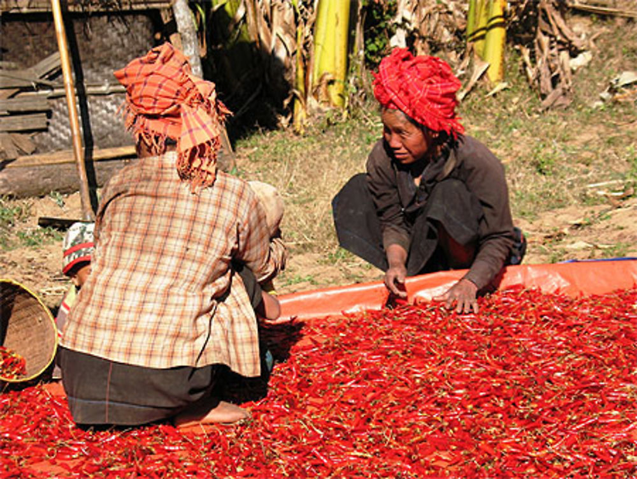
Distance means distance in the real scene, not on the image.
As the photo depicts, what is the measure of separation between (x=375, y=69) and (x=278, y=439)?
21.3 ft

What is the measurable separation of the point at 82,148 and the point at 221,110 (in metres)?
3.57

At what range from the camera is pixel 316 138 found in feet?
24.7

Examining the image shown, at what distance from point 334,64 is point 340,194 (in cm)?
391

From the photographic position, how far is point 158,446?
2.56 metres

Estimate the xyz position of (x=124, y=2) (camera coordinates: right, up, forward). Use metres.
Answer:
(-1.64, 2.00, 6.14)

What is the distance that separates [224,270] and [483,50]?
6427mm

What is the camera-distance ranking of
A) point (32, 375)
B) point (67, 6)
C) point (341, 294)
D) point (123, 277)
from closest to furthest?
point (123, 277)
point (32, 375)
point (341, 294)
point (67, 6)

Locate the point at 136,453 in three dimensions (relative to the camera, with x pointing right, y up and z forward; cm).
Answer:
(-63, -74, 250)

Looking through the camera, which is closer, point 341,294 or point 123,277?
point 123,277

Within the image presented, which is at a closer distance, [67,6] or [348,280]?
[348,280]

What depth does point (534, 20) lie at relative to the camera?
8.37 m

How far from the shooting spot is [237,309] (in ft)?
8.74

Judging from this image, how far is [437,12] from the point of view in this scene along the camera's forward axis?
27.8ft

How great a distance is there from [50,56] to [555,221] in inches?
171

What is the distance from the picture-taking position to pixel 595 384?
2.81 metres

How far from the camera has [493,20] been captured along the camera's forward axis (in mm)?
8023

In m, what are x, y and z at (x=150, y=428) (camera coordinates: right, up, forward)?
(-0.62, -0.69, 2.66)

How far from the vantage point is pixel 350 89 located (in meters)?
7.78

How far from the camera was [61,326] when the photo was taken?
3.11 m

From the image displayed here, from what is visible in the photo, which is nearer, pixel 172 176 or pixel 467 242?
pixel 172 176

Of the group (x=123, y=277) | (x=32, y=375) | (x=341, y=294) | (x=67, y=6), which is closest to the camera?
(x=123, y=277)

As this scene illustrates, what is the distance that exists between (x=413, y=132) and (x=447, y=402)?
1280 millimetres
